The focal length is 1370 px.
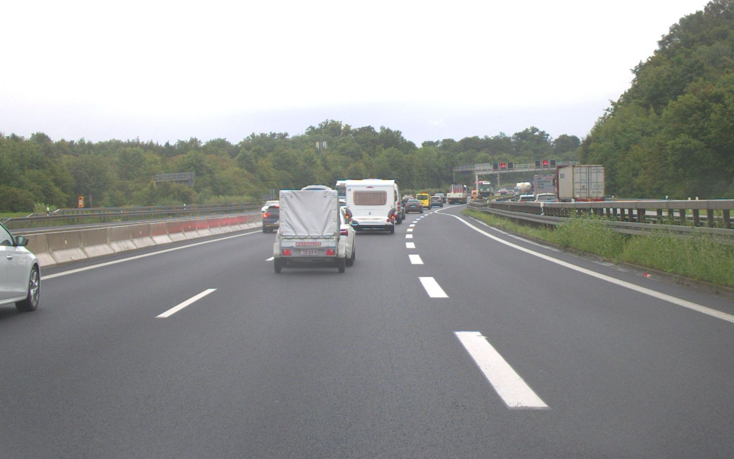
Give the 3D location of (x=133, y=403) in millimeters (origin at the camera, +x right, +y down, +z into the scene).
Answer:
(-1798, 1331, 10579)

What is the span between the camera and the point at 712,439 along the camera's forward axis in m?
8.93

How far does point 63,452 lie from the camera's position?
8.46 metres

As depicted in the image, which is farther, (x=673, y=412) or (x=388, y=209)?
(x=388, y=209)

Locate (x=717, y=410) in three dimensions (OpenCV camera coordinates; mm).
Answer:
(2587, 1331, 10124)

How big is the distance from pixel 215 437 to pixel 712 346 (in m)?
7.34

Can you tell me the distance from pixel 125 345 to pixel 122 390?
3.74 metres

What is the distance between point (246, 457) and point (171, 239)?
40.1m

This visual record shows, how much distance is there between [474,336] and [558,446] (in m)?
7.05

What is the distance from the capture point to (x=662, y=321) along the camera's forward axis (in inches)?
688

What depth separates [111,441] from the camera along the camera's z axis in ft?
29.1

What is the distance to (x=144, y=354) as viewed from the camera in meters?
14.0

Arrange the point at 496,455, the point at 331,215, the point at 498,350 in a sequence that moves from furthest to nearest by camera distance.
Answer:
the point at 331,215 → the point at 498,350 → the point at 496,455

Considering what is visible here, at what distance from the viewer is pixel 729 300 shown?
21.7 metres

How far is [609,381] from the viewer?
11811 mm

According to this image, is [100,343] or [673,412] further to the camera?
[100,343]

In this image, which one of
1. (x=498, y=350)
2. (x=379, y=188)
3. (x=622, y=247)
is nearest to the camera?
(x=498, y=350)

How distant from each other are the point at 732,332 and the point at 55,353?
7.89 meters

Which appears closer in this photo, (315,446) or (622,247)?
(315,446)

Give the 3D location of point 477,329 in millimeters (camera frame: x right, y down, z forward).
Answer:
(1356, 1209, 16726)

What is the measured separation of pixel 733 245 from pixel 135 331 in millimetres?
12813

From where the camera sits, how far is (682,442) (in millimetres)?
8831

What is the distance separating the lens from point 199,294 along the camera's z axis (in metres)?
22.8
